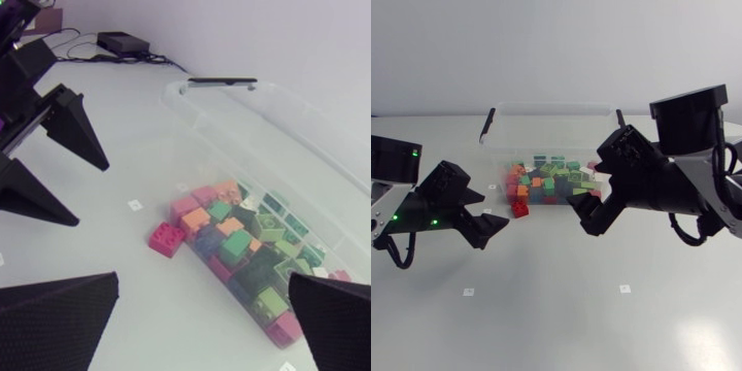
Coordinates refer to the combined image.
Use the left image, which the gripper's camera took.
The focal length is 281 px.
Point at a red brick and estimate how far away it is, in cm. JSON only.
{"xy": [163, 238], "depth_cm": 32.2}
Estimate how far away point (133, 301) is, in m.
0.275
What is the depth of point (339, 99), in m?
0.555
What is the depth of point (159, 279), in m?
0.304
